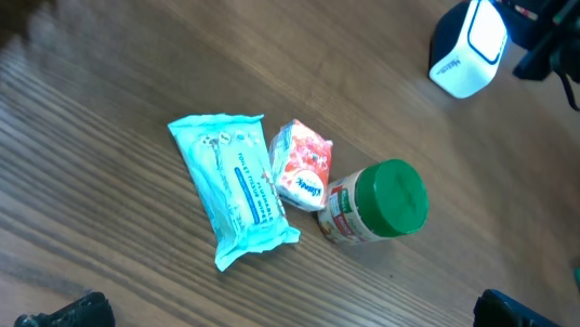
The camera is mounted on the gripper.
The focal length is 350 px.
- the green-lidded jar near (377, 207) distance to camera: 0.283 m
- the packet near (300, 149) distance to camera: 0.318 m
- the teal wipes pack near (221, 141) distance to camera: 0.284 m
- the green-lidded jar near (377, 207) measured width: 0.061 m
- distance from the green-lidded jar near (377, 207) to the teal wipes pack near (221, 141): 0.136 m
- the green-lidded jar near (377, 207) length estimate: 0.100 m
